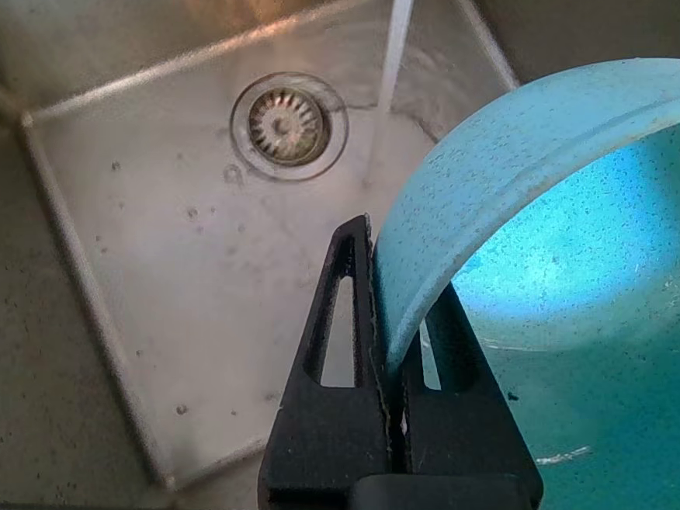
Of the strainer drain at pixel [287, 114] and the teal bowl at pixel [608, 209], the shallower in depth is the teal bowl.
